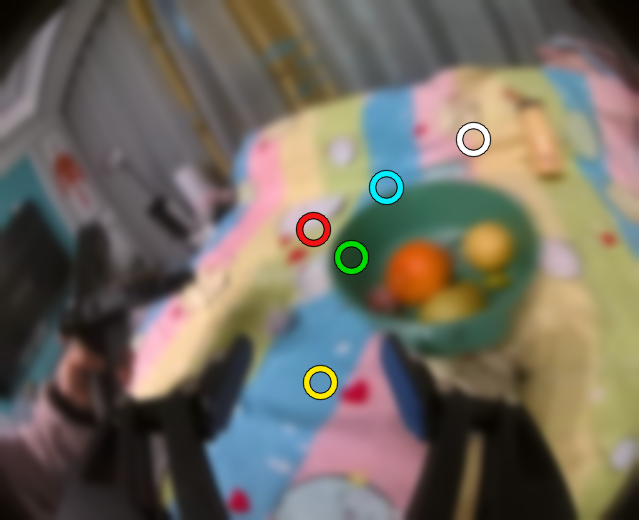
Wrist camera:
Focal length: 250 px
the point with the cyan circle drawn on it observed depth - 48 cm.
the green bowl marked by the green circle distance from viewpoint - 27 cm.
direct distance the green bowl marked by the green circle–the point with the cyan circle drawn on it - 28 cm.
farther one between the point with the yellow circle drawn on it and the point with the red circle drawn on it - The point with the red circle drawn on it.
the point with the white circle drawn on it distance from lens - 35 cm.
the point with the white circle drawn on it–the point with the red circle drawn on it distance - 37 cm.
